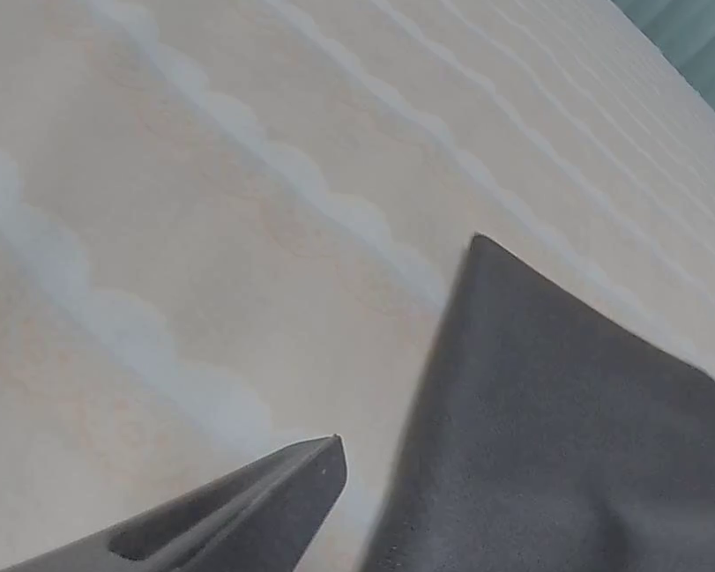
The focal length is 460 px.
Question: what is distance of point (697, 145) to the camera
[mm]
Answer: 536 mm or so.

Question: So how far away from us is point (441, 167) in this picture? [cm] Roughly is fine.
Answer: Around 20 cm.

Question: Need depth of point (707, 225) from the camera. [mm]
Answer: Somewhere near 352 mm.

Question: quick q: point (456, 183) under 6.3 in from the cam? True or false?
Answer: False.

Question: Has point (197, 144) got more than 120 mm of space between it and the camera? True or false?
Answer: True.

